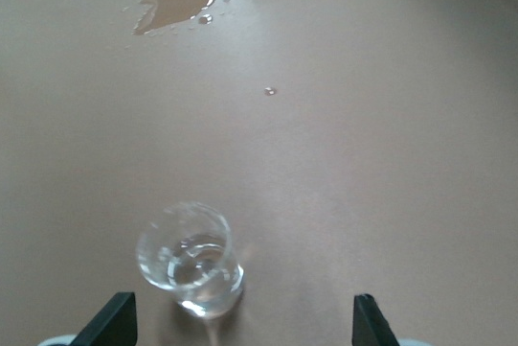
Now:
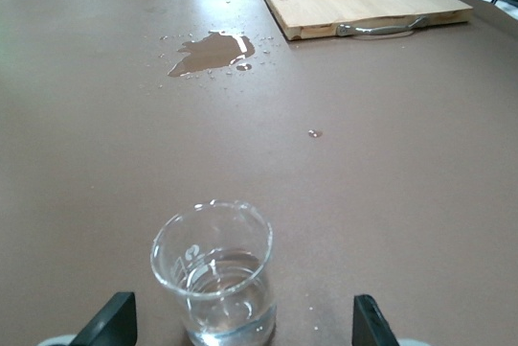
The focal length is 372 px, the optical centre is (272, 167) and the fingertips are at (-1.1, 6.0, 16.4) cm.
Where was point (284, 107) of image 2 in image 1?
[243, 64]
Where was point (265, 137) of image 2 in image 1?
[226, 99]
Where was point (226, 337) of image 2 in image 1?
[207, 303]
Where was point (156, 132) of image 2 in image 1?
[128, 99]
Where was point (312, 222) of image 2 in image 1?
[271, 191]
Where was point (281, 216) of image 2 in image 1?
[243, 186]
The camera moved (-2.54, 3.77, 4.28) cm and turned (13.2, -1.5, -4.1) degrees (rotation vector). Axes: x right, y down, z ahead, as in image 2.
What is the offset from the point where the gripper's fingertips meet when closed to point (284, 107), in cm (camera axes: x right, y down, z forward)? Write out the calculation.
Same point in image 1: (243, 64)
Lens distortion: small
With the camera's turn undone = (243, 64) rotated by (-13.2, 1.5, 4.1) degrees = (258, 151)
Shift in y = 151 - 107 = 44 px
Pixels from centre = 151 - 167 = -16 px
Depth = (focal length * move down - pixels from centre * move ahead) / shift = (372 * 3.77 - (-16) * 4.28) / 44 = (1402.44 - (-68.48)) / 44 = 1470.92 / 44 = 33.4 cm
Right of the camera = (x - centre x) * depth / focal length = (284 - 272) * 33.4 / 372 = 1.1 cm
Down from the camera = (y - centre y) * depth / focal length = (107 - 167) * 33.4 / 372 = -5.4 cm
Offset = (right, down, depth) - fingertips = (1.1, -5.4, 33.4) - (-1.1, 6.0, 16.4) = (2.2, -11.4, 17.0) cm
Is that point where the fingertips would close? no
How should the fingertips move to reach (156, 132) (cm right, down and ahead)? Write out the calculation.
Same point in image 1: (128, 99)
Lens distortion: small
With the camera's turn undone = (128, 99) rotated by (-13.2, 1.5, 4.1) degrees = (144, 176)
Shift in y = 176 - 132 = 44 px
Pixels from centre = 176 - 167 = 9 px
Depth = (focal length * move down - pixels from centre * move ahead) / shift = (372 * 3.77 - 9 * 4.28) / 44 = (1402.44 - 38.52) / 44 = 1363.92 / 44 = 31.0 cm
Right of the camera = (x - centre x) * depth / focal length = (156 - 272) * 31.0 / 372 = -9.7 cm
Down from the camera = (y - centre y) * depth / focal length = (132 - 167) * 31.0 / 372 = -2.9 cm
Offset = (right, down, depth) - fingertips = (-9.7, -2.9, 31.0) - (-1.1, 6.0, 16.4) = (-8.6, -8.9, 14.6) cm
Is that point where the fingertips would close? no
